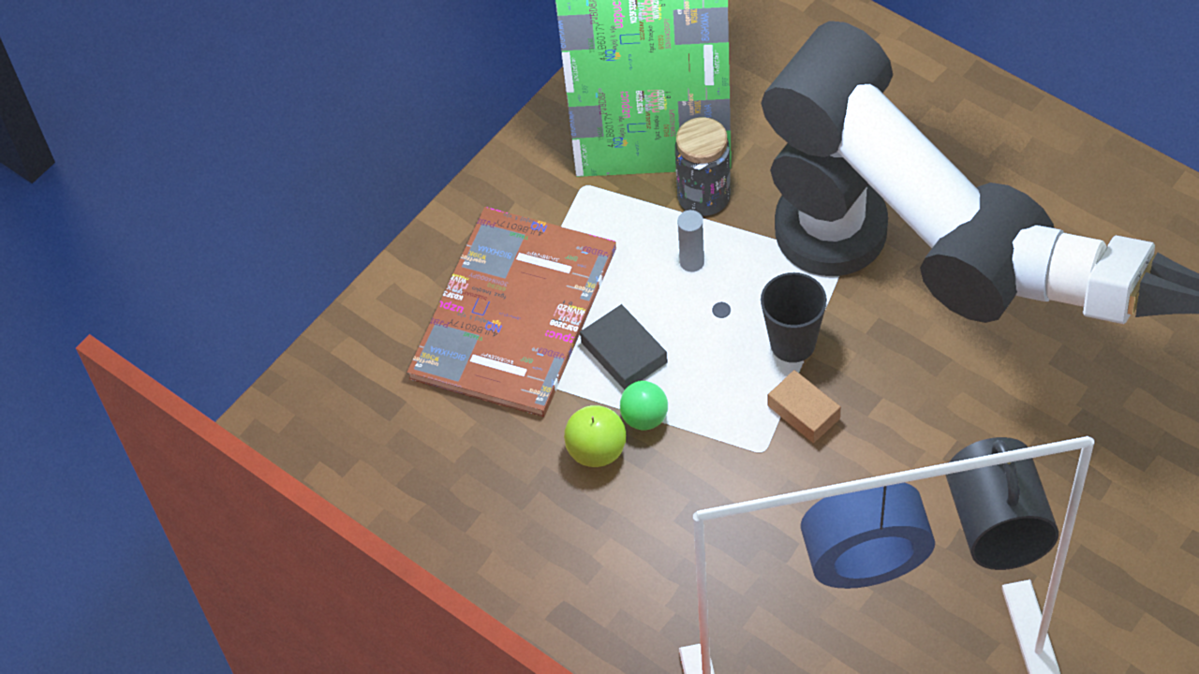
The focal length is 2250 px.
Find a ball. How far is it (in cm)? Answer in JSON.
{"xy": [643, 405], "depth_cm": 244.3}
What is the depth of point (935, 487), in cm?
242.5
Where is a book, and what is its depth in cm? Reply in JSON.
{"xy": [512, 311], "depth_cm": 256.2}
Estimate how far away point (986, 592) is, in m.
2.354
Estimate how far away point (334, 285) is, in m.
3.604
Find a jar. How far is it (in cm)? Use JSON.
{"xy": [703, 166], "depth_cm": 255.2}
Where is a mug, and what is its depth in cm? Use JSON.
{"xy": [1002, 507], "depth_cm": 196.2}
